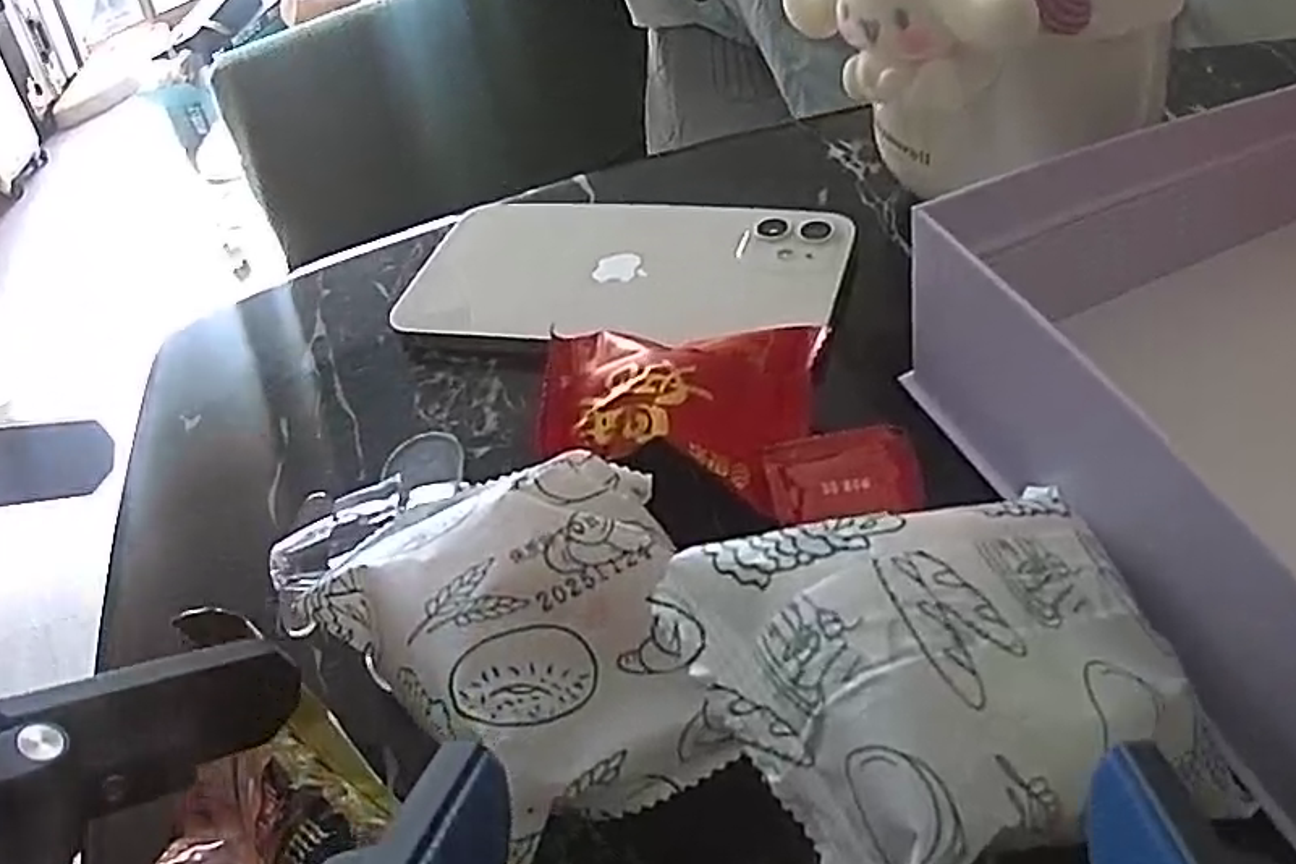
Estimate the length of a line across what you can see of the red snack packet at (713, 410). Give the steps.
Physical size ≈ 7.4 cm
Endpoints: (542, 387), (810, 424)
Size in pixels = √((810 - 542)² + (424 - 387)²) = 271 px
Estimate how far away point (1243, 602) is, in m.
0.17
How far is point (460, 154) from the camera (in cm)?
103.3
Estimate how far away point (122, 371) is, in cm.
155.6
